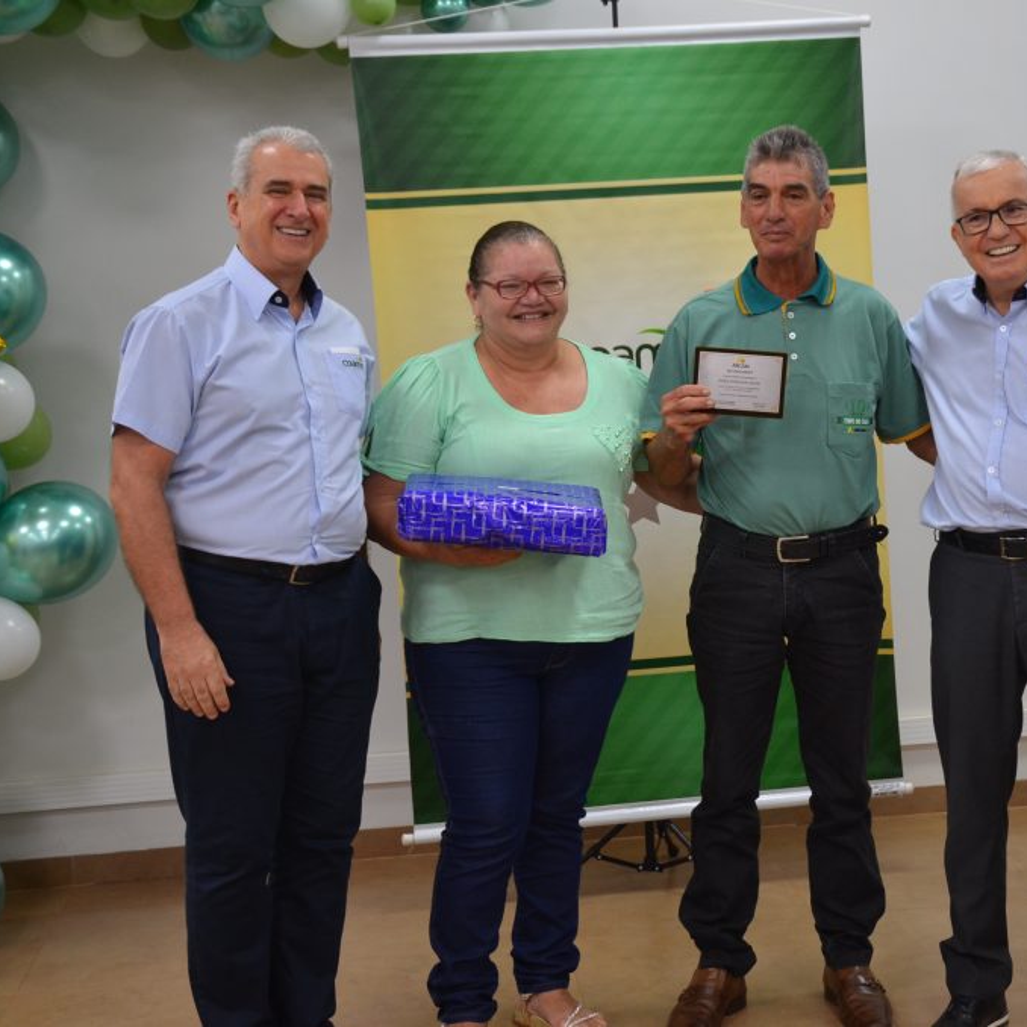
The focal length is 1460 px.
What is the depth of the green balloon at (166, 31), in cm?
411.3
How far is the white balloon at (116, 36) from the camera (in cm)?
402.7
